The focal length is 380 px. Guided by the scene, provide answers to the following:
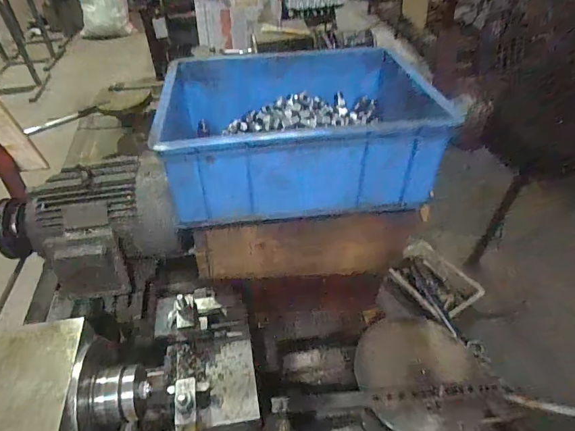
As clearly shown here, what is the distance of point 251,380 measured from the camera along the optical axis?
1.762ft

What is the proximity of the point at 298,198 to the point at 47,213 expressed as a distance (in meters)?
0.477

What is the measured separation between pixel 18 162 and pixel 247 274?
2.140 ft

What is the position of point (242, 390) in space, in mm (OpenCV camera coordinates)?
(-63, 246, 527)

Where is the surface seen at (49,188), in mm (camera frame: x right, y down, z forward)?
(-455, -51, 687)

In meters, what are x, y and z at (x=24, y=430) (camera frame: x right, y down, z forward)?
(-0.292, 0.240, 0.397)

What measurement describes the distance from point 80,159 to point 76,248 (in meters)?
0.824

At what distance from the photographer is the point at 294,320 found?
2.684ft

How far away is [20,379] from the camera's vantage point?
1.431 feet

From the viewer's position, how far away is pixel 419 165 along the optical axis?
1.760 feet

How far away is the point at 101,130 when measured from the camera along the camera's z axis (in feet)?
4.565

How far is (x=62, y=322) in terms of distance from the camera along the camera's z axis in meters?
0.490

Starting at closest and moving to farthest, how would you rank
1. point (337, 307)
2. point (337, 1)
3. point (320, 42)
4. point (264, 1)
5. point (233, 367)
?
point (233, 367) < point (337, 307) < point (320, 42) < point (337, 1) < point (264, 1)

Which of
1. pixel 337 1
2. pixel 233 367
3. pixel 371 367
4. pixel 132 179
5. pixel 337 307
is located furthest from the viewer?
pixel 337 1

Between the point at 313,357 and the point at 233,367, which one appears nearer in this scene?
the point at 233,367

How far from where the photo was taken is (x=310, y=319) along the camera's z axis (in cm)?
82.5

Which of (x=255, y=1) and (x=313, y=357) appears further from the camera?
(x=255, y=1)

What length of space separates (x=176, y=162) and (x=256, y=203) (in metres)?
0.135

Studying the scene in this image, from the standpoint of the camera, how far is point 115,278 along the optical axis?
2.196ft

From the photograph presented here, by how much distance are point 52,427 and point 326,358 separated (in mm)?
407

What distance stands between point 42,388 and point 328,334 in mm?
550

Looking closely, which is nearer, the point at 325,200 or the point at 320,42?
the point at 325,200

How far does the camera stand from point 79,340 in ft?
1.547
